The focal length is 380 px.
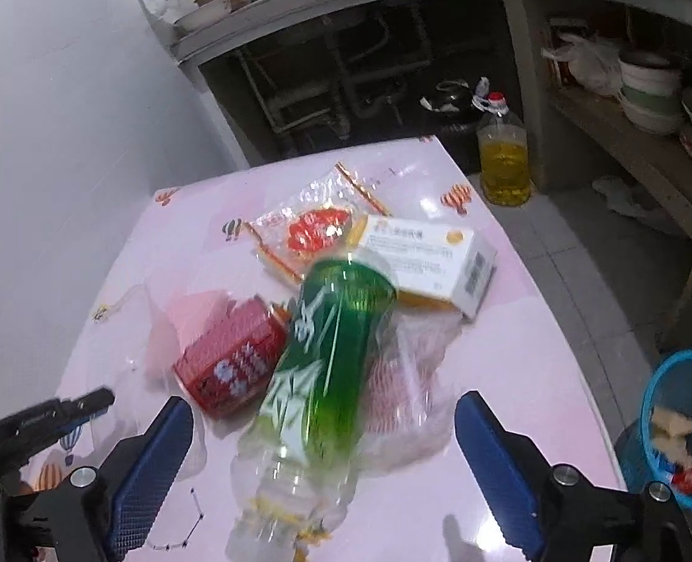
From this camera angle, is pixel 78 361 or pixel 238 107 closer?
pixel 78 361

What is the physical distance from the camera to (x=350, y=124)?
1.526 meters

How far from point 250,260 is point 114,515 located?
0.393 meters

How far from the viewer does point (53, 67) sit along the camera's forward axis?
1.535 feet

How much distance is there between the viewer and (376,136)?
1.552 metres

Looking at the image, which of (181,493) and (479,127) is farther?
(479,127)

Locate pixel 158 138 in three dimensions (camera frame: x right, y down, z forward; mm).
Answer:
(-473, -373, 828)

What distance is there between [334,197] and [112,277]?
38.8 cm

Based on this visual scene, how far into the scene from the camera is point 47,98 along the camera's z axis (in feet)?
1.504

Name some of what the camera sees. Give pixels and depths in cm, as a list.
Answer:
- snack wrapper (319,229): 41.1 cm
- green bottle (331,351): 22.6 cm
- red can (234,363): 25.9 cm
- tabletop (538,357): 24.2 cm

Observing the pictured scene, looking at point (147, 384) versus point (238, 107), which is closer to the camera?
point (147, 384)

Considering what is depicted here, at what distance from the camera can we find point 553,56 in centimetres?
70.4

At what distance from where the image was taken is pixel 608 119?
637 millimetres

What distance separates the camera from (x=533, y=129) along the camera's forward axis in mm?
966

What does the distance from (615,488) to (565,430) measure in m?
0.055

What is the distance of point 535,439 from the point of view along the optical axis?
0.665ft

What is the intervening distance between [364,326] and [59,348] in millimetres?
486

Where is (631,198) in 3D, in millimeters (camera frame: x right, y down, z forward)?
(876, -264, 882)
